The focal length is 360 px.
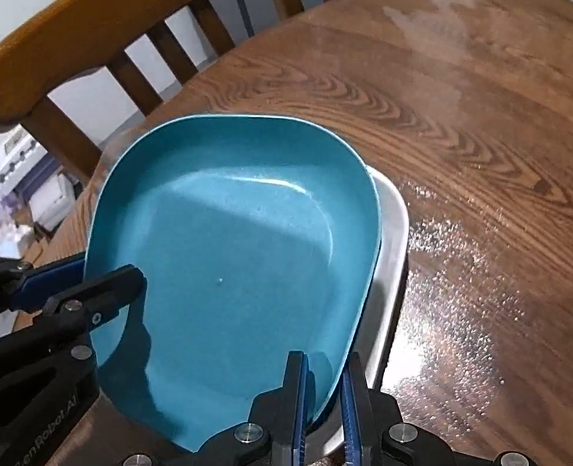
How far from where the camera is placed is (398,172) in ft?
0.671

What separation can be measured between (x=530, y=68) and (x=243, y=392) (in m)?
0.323

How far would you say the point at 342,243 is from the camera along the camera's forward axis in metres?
0.143

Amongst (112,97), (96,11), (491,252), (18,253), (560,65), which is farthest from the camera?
(112,97)

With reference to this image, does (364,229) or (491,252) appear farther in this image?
(491,252)

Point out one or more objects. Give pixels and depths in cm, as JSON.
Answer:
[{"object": "white plate", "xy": [394, 242], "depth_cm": 15.0}, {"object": "table", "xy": [531, 194], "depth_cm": 17.7}]

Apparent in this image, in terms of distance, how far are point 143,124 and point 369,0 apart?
0.282m

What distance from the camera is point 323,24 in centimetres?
32.9

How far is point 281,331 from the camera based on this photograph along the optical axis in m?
0.139

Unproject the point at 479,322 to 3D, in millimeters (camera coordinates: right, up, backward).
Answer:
(89, -40, -149)

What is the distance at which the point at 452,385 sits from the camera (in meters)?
0.137

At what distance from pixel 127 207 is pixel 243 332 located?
0.084m

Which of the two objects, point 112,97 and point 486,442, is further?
point 112,97

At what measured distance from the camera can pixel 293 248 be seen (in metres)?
0.150

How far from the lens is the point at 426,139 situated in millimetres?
215

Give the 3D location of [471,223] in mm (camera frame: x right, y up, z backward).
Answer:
(98, 7, -177)

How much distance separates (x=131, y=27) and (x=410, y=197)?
1.135 feet

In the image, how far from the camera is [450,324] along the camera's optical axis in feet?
0.497
